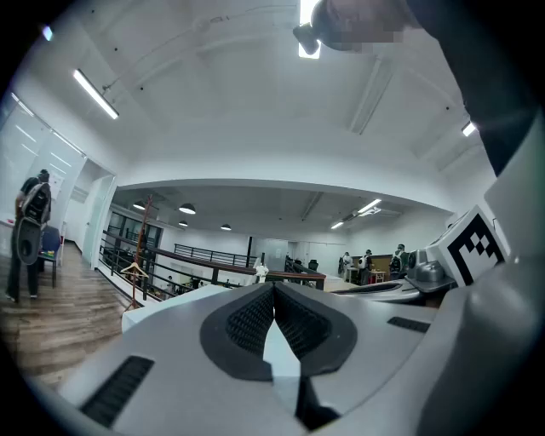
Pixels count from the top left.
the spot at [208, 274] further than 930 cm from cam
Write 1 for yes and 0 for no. 0
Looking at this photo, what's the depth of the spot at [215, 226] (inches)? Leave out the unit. 262.0
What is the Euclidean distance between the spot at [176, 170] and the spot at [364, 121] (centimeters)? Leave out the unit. 332.2
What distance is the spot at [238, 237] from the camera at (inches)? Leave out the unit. 276.8
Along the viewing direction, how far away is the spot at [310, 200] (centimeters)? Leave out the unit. 504.5
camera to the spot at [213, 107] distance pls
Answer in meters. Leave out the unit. 1.926
